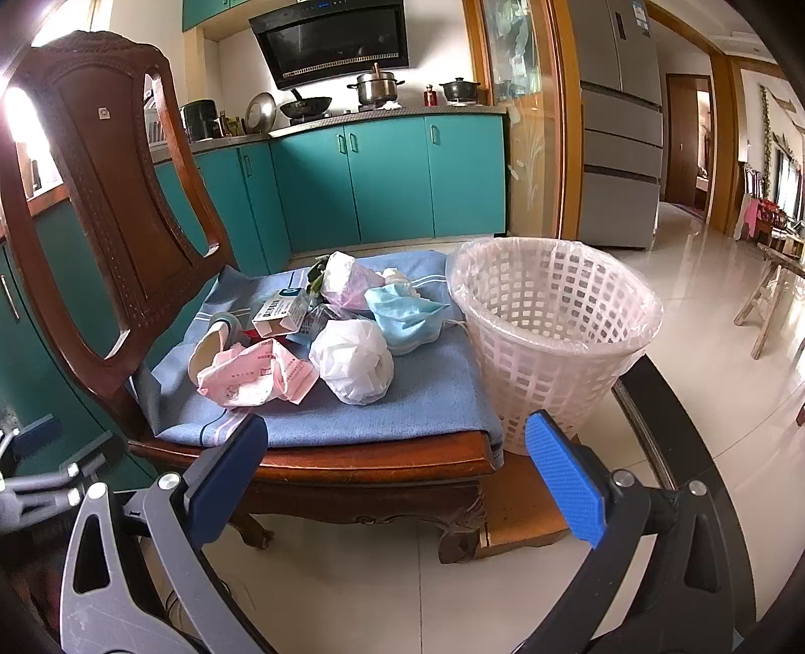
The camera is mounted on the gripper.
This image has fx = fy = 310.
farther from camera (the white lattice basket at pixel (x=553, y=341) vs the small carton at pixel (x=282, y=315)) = small carton
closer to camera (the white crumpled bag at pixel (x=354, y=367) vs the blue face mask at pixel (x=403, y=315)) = white crumpled bag
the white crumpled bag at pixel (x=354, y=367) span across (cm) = 7
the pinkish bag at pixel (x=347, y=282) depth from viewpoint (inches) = 14
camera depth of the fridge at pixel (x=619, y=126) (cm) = 110
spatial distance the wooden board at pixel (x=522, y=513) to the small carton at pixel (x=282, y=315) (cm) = 41
